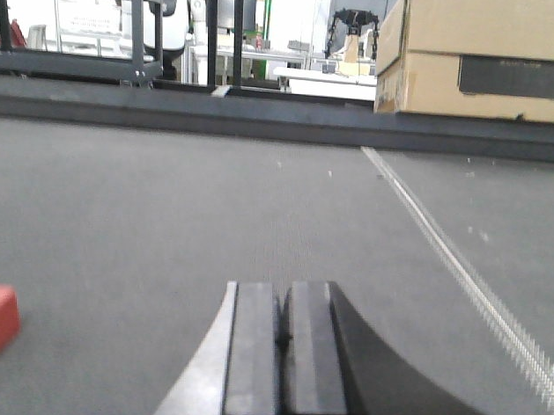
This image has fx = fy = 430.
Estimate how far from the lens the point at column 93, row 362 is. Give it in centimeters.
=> about 29.7 centimeters
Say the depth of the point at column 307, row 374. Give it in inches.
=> about 3.5 inches
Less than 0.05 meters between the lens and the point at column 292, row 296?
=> no
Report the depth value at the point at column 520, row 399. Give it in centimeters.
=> about 29.6 centimeters
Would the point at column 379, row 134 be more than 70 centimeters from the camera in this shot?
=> yes
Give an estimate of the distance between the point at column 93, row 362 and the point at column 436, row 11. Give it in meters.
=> about 0.834 meters
